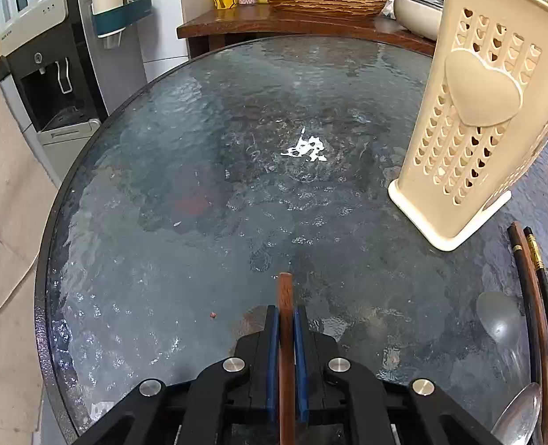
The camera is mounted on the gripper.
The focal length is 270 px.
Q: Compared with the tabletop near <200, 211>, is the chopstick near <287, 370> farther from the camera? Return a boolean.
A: False
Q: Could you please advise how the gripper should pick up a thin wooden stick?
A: Close the jaws gently around the middle of the stick so that it doesn't snap or slip.
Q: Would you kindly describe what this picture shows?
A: A gripper is over a dark, mottled table with a rounded edge, with a thin brown stick between its jaws, a cream perforated container with a heart shape on it, and some spoons and sticks at the right.
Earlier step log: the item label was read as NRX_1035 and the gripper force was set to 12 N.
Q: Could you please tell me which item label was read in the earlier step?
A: NRX_1035
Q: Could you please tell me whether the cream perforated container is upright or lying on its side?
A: It is upright.
